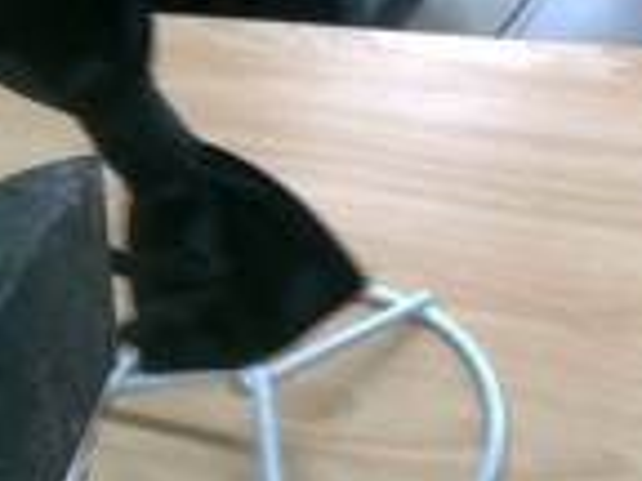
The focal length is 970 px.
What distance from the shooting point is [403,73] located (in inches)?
18.63

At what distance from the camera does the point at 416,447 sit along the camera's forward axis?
0.963 ft

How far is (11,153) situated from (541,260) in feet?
0.880

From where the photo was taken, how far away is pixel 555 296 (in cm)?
33.4

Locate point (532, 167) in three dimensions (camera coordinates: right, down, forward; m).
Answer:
(0.088, -0.031, 0.395)

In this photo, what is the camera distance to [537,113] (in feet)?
1.400

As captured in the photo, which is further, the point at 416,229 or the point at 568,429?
the point at 416,229

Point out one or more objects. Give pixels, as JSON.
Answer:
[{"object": "twisted black fabric strip", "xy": [162, 171]}]

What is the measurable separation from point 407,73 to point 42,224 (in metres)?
0.401

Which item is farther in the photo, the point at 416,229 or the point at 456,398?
the point at 416,229

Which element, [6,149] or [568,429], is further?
[6,149]

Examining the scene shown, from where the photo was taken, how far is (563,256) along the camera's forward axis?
1.146ft

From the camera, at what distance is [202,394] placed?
1.069 feet

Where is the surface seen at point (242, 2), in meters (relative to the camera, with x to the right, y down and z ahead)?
(-0.123, -0.385, 1.543)

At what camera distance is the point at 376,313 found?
0.342 m

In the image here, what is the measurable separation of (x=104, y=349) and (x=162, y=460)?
215 millimetres

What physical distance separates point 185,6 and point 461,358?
127.7 centimetres

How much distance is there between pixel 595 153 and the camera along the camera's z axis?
0.395 meters
